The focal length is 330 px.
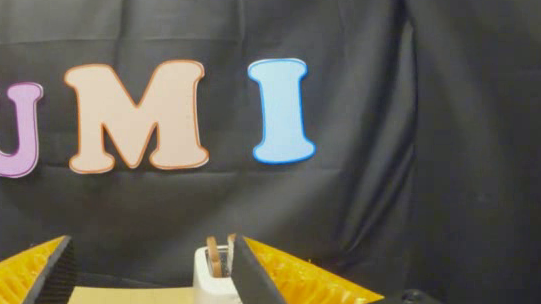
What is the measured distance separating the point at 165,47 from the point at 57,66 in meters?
0.296

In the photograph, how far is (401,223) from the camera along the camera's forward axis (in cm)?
90.2

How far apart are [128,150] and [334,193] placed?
1.825 feet

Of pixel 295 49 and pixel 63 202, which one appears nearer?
pixel 63 202

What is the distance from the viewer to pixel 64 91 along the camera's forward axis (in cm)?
66.8

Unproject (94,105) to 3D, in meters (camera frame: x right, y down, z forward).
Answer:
(-0.432, -0.127, 0.704)

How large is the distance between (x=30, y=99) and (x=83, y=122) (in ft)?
0.522

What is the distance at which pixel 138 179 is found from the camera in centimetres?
76.2

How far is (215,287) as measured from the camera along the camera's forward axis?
19.15 inches

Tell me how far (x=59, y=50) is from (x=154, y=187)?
1.577 ft

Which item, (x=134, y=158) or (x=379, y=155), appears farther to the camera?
(x=379, y=155)

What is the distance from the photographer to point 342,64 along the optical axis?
92.6cm

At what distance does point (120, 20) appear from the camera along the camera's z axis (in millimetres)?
722

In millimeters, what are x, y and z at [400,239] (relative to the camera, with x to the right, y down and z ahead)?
(418, 304, 899)

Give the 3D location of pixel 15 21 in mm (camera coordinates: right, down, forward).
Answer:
(-653, -390, 585)

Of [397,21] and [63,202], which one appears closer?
[63,202]

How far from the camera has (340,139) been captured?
0.883 m

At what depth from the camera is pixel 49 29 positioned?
0.634 metres

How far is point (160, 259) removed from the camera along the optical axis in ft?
2.624

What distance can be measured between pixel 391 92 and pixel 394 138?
0.157 m

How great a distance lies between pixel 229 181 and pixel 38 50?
0.641 meters
